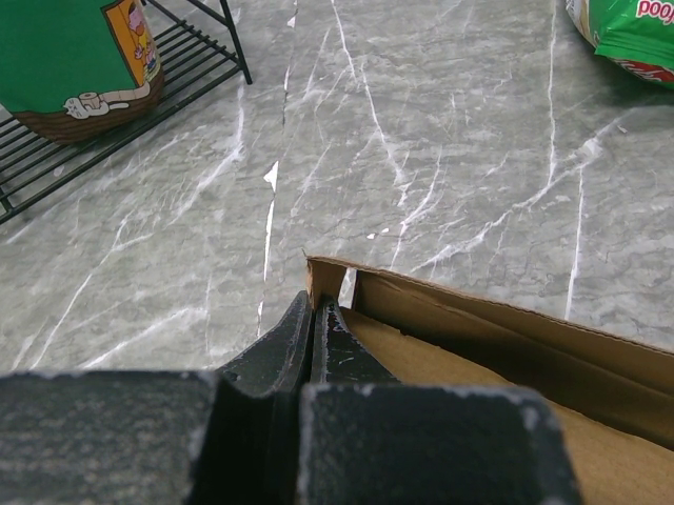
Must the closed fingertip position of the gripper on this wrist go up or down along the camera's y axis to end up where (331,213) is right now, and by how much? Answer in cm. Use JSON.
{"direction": "up", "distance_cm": 4.7}

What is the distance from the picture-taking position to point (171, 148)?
0.330 meters

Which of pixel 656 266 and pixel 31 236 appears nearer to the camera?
pixel 656 266

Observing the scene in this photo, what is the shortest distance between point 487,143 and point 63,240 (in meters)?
0.316

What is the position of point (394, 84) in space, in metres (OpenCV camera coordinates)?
(0.049, -0.144, 0.346)

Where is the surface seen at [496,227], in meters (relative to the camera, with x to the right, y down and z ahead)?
(0.105, -0.018, 0.269)

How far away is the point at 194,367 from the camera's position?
239 millimetres

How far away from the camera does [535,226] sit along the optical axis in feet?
0.875

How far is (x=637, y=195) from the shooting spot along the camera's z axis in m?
0.272

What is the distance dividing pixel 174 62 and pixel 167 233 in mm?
189

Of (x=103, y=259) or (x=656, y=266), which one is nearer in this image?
(x=656, y=266)

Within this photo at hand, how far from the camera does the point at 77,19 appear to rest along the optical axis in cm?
26.0

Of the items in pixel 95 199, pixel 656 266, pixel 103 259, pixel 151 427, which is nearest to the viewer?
pixel 151 427

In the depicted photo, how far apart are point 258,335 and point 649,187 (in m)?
0.275

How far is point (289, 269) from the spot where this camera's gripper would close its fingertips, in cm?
12.0

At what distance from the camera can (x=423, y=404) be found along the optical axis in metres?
0.032

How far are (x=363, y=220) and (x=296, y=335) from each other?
186mm

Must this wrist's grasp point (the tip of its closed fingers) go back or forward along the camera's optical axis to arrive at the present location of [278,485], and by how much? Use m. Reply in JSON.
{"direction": "back", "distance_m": 0.082}

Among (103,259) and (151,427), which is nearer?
(151,427)

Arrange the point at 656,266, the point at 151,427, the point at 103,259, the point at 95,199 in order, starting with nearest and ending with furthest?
the point at 151,427, the point at 656,266, the point at 103,259, the point at 95,199

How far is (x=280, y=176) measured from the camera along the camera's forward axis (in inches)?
12.03

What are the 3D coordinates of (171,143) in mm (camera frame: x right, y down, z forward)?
(-133, -90, 332)

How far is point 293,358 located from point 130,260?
9.21 inches

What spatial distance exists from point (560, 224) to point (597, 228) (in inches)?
0.88

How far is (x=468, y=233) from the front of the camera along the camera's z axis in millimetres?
269

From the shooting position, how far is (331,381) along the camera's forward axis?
7.4cm

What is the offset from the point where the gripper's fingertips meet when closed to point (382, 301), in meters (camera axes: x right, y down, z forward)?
(0.024, 0.000, 0.007)
